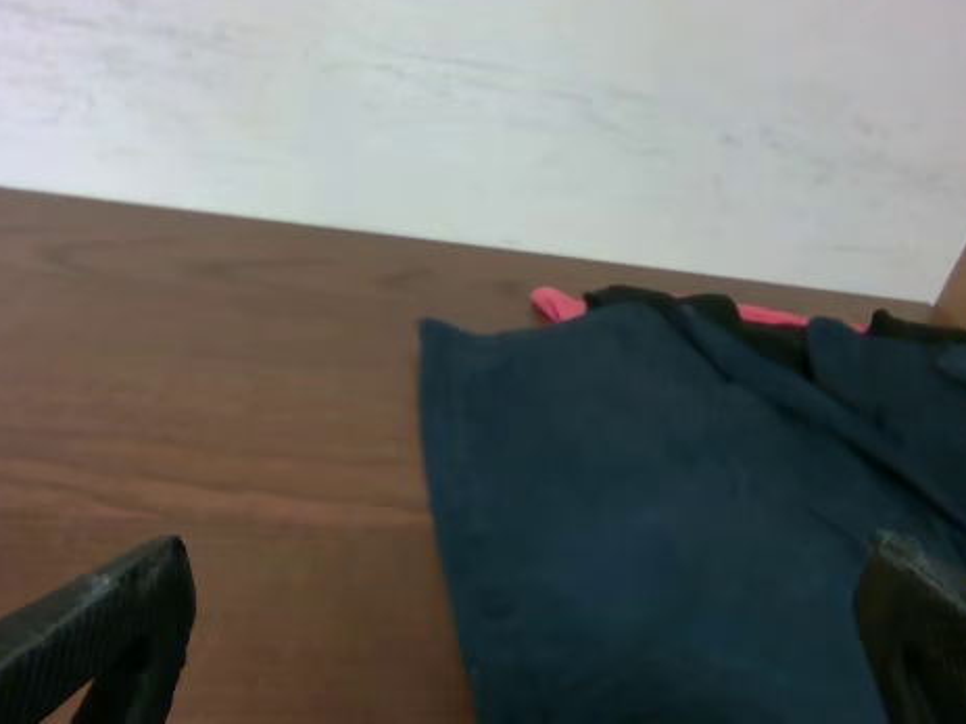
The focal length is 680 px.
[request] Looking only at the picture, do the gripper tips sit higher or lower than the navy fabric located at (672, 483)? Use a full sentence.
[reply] The gripper tips are lower in the picture.
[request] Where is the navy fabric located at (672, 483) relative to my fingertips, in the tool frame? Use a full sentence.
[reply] It's 7.9 cm to the right, 14.3 cm down and 22.3 cm forward.
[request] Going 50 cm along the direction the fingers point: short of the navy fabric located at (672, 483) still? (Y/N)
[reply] N.
